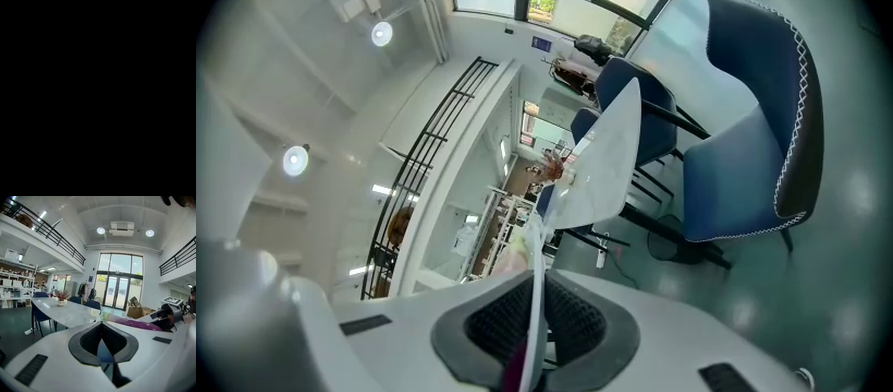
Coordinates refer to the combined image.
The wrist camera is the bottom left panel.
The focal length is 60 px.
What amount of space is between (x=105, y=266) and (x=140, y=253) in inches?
119.75

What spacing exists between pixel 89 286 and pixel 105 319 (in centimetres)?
429.4

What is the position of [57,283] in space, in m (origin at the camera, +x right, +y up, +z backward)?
(-3.905, 1.047, -4.947)

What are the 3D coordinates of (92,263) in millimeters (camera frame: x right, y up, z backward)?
(-501, 2504, -4431)

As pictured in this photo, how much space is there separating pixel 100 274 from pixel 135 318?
378.2 cm

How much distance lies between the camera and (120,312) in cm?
355.7

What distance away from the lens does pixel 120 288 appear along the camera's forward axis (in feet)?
13.21

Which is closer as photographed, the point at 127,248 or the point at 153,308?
the point at 153,308

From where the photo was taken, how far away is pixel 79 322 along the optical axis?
1.581 ft

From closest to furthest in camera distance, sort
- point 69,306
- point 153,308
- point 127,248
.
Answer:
point 69,306 → point 153,308 → point 127,248

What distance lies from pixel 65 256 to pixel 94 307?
325.8cm

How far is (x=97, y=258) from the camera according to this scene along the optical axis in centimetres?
431.1

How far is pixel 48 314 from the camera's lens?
1.532ft

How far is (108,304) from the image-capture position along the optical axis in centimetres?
420.7

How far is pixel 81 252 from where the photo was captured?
4.03 metres

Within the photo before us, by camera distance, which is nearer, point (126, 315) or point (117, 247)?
point (126, 315)

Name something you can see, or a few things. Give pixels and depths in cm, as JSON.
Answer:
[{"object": "eggplant", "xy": [133, 323], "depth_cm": 10.9}]

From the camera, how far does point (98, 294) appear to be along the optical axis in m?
4.43
